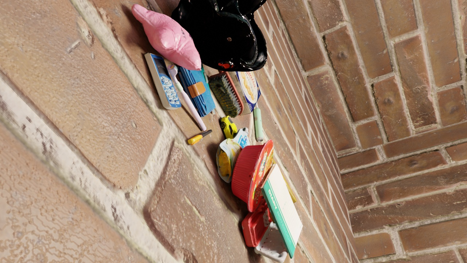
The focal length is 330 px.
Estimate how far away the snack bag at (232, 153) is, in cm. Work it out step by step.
Opposite edges: (246, 127), (220, 177)
True size across the view ≈ 15.1 cm
Apparent size = √((246 − 220)² + (177 − 127)²) = 56 px
Depth = focal length × true size / apparent size = 330 × 15.1 / 56 = 89.0 cm
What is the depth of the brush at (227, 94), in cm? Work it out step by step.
Opposite edges: (216, 73), (236, 116)
True size across the view ≈ 13.8 cm
Apparent size = √((236 − 216)² + (116 − 73)²) = 47 px
Depth = focal length × true size / apparent size = 330 × 13.8 / 47 = 96.9 cm
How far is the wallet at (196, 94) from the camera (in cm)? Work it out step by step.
Opposite edges: (188, 69), (203, 116)
True size across the view ≈ 12.3 cm
Apparent size = √((203 − 188)² + (116 − 69)²) = 49 px
Depth = focal length × true size / apparent size = 330 × 12.3 / 49 = 82.8 cm
